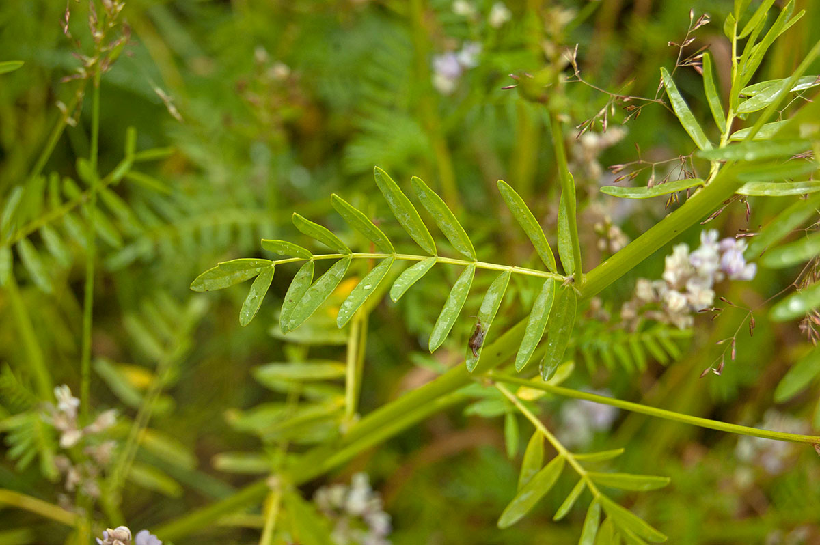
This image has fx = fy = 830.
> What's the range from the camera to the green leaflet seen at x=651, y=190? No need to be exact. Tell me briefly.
It's about 15cm away.
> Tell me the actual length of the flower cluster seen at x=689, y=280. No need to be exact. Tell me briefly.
Probably 3cm.
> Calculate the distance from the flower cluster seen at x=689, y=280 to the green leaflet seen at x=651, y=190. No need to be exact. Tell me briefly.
Just about 4cm.
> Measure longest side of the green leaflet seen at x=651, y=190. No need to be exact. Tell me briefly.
I'd guess 2cm.
